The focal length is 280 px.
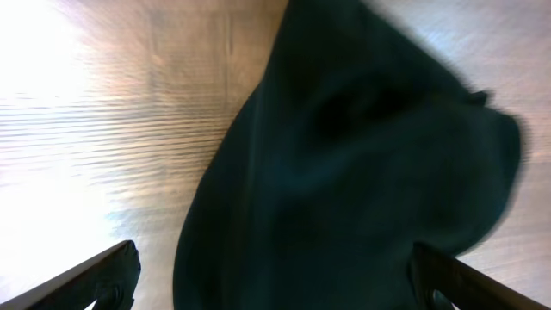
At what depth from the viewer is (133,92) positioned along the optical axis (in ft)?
0.405

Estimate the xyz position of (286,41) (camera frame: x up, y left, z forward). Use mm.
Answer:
(55, -5, 135)

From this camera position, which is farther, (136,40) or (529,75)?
(529,75)

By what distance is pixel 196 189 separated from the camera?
15.2 cm

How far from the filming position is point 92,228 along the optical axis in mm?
142

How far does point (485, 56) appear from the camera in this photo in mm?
180

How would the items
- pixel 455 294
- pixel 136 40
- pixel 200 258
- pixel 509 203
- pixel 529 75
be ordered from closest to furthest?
pixel 455 294, pixel 136 40, pixel 200 258, pixel 529 75, pixel 509 203

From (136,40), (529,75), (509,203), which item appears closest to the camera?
(136,40)

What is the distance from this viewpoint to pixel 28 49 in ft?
0.348

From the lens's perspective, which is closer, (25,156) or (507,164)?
(25,156)

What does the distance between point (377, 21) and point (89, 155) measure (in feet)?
0.514

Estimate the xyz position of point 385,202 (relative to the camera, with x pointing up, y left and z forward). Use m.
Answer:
(-0.033, -0.076, 0.193)

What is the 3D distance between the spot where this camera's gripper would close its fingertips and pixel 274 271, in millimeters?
98

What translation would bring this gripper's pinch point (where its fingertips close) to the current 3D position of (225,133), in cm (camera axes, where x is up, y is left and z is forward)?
(4.5, 2.5, 5.0)

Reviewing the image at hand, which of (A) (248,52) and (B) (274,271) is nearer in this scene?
(A) (248,52)

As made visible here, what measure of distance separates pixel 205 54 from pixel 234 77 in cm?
1.7

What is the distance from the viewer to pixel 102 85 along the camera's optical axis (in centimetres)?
11.8

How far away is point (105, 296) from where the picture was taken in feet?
0.260

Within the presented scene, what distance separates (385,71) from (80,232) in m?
0.182

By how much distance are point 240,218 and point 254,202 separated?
12 millimetres

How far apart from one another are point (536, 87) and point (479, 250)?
0.164 m

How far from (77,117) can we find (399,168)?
0.184 m

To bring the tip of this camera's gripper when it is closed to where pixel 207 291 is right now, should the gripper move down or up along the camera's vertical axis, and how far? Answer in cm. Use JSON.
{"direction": "down", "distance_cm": 5.2}

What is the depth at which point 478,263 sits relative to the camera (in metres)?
0.290

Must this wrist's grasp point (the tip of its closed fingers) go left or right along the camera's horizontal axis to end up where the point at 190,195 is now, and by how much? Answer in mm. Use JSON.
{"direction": "left", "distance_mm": 46}

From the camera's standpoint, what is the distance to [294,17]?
132 mm

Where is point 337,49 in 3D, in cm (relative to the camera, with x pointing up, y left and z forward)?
(5.4, -3.2, 14.2)
